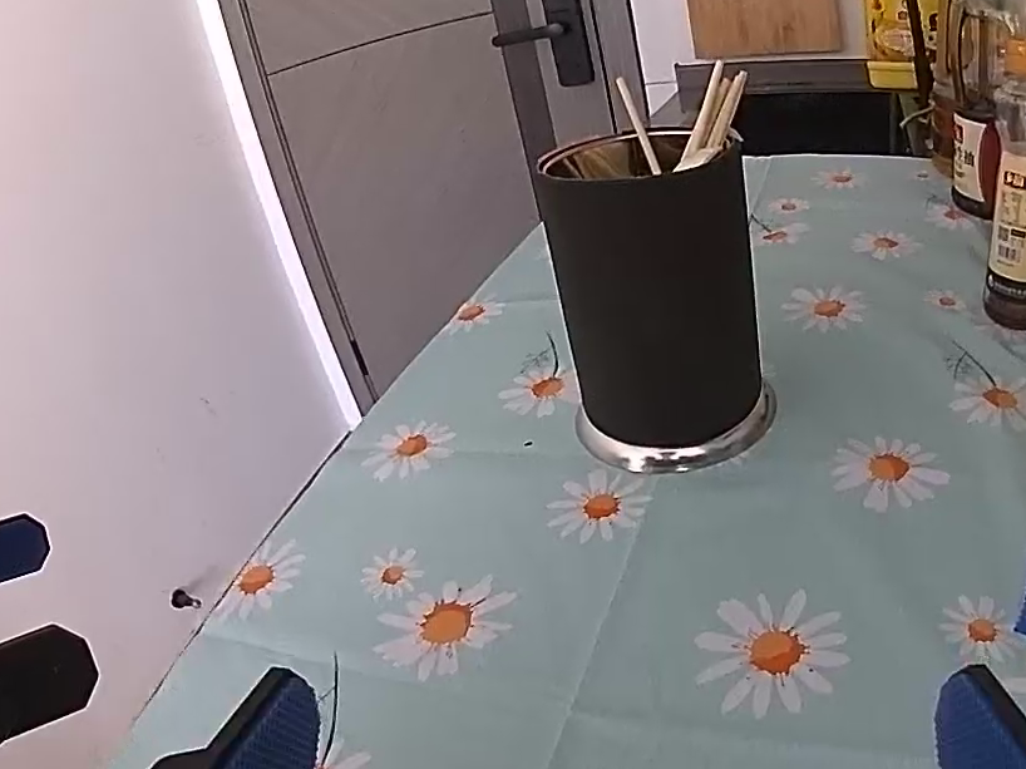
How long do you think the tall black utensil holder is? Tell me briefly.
Probably 19.1 centimeters.
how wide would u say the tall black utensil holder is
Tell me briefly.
About 10.0 centimeters.
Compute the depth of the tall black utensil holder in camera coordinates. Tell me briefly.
36.4 centimeters.
